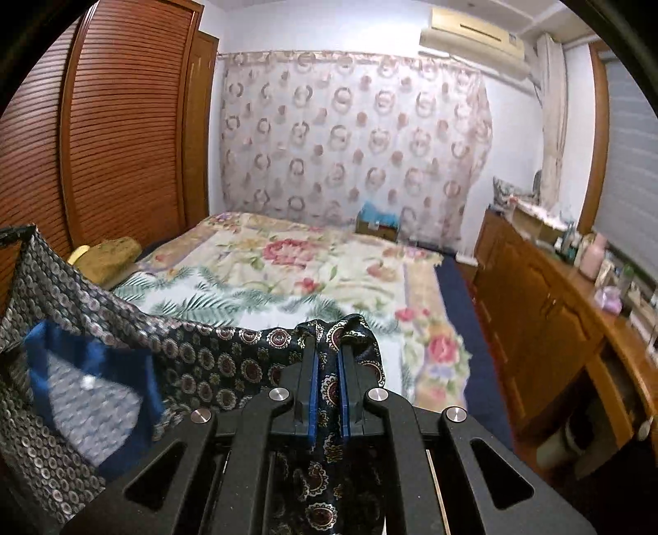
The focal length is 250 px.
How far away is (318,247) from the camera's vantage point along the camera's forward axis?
1.336 meters

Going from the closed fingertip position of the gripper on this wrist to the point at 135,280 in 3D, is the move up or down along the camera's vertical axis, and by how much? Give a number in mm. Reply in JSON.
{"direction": "up", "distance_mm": 39}

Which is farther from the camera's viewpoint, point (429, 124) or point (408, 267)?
point (429, 124)

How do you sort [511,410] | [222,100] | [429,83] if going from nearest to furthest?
[511,410]
[429,83]
[222,100]

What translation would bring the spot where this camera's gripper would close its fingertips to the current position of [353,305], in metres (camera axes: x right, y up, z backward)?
(0.094, -0.052, -0.820)

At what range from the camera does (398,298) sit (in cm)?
102.1

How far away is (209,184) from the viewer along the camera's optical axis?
80.88 inches

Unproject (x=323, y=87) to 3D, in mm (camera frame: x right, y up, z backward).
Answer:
(-31, 1533, -1596)

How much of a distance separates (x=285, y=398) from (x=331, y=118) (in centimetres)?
211.9

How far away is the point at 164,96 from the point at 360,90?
1.414m

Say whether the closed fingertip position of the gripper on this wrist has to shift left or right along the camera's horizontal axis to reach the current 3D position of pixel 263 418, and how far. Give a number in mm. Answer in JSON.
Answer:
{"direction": "left", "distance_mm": 20}

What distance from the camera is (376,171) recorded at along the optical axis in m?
1.881

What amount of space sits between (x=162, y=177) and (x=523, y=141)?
2593 millimetres

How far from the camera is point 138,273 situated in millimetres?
448

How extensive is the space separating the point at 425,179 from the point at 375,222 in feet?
1.818

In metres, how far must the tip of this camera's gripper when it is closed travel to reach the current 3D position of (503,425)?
0.767

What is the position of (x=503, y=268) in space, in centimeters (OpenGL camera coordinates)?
(121.8, 8.8, -147.1)

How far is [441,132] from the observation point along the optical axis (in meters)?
1.585

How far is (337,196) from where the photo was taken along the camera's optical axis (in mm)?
2047

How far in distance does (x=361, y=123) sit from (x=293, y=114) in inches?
22.18

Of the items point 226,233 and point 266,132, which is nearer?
point 226,233

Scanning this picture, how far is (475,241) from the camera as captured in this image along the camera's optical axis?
1990mm

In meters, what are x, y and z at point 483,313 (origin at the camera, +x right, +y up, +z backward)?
(1.176, -0.240, -1.671)

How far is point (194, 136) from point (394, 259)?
1455 mm

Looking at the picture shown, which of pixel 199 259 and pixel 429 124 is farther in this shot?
pixel 429 124

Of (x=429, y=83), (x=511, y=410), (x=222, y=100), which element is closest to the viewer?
(x=511, y=410)

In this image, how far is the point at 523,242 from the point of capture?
4.050 feet
